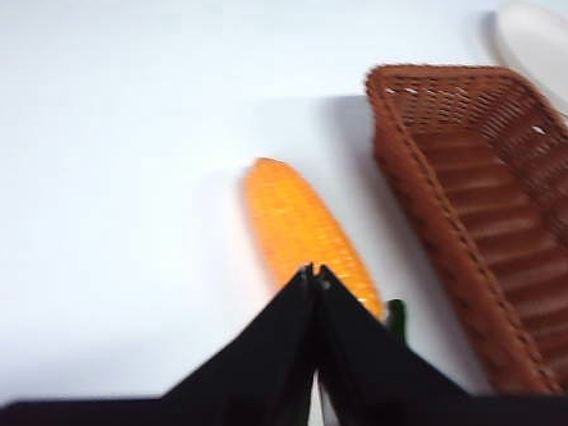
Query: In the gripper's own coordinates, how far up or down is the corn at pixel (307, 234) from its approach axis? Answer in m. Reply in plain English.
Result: The up/down move of the end effector in its own frame that lines it up with the corn at pixel (307, 234) is 0.081 meters down.
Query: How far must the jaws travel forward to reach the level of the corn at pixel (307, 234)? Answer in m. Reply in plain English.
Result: In the pointing direction, the distance still to close between the jaws and the corn at pixel (307, 234) is 0.184 meters.
